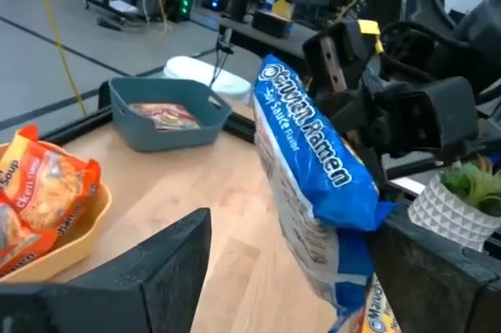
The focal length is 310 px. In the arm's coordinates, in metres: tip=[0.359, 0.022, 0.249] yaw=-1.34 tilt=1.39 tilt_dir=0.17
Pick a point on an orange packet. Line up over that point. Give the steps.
Orange packet: pixel (47, 182)
Going straight down, the gripper lands at: (289, 226)
Offset right in the image ≈ -0.183 m
Offset up in the image ≈ 0.174 m
Image right, in the arm's axes = (cos(yaw), sin(yaw)) = (cos(-1.34), sin(-1.34)) = (0.229, -0.973)
Image up, in the arm's axes = (-sin(yaw), cos(yaw)) = (0.973, 0.229)
Move = offset right · image right + offset up · image up = -0.183 · (0.229, -0.973) + 0.174 · (0.973, 0.229) = (0.127, 0.218) m
Target = tip + move = (0.359, 0.022) + (0.127, 0.218) = (0.486, 0.240) m
Length of the move = √(0.127² + 0.218²) = 0.252 m
Already lined up (within 0.02 m)? 0.252 ≥ 0.02, so no
